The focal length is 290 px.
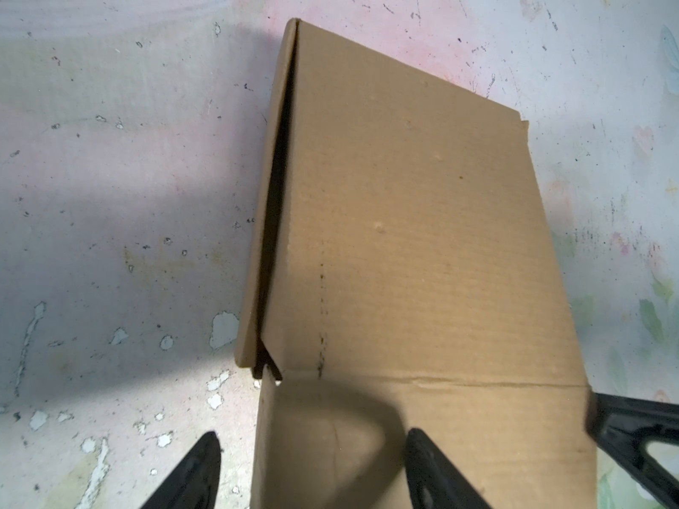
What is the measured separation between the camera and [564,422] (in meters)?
0.13

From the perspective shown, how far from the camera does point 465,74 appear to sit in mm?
273

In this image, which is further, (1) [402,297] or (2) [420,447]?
(1) [402,297]

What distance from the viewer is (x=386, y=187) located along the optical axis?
13.4 cm

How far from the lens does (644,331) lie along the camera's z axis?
0.33 meters

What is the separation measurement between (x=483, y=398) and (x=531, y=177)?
11.9 centimetres

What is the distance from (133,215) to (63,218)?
32 millimetres

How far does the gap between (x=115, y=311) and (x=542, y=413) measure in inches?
8.23

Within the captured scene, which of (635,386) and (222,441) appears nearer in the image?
(222,441)

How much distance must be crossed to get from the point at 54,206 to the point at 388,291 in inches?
6.84

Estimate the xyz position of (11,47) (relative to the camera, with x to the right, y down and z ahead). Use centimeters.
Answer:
(-17.2, -10.2, 14.1)

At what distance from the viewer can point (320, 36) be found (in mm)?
152

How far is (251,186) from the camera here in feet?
0.59

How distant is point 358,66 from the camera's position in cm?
15.4

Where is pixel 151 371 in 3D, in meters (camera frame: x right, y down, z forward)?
(-0.103, 0.060, 0.142)

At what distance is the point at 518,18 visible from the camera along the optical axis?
312 mm

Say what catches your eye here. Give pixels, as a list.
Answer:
- side panel (256, 274)

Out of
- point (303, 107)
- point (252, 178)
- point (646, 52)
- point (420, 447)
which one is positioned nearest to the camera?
point (420, 447)
